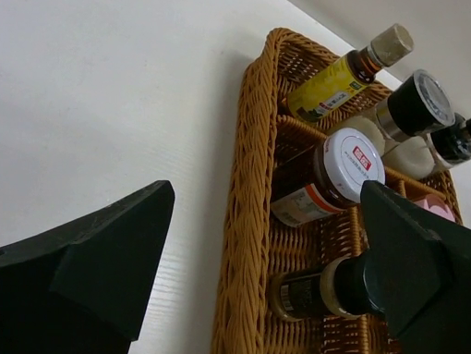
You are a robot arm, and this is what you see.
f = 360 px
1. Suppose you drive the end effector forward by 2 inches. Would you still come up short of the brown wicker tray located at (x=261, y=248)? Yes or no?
no
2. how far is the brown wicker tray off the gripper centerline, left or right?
Around 0.2 inches left.
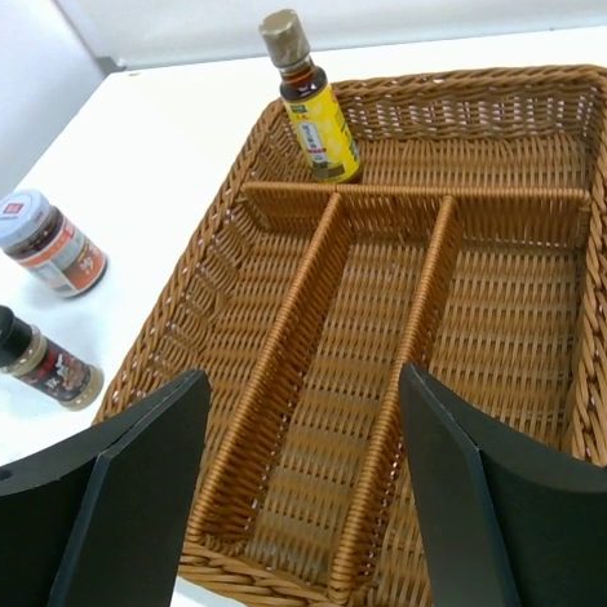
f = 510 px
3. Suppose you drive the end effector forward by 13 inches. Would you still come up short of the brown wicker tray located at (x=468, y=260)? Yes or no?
no
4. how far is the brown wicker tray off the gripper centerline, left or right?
Around 4.5 inches right.
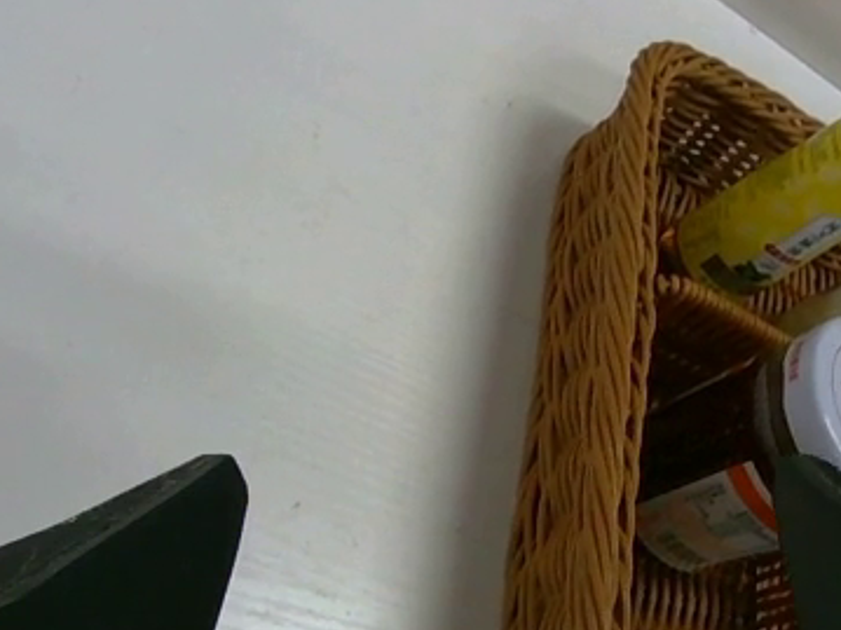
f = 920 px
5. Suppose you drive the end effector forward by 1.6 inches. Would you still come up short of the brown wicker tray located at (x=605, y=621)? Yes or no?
no
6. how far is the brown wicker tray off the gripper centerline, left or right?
Around 0.9 inches right.
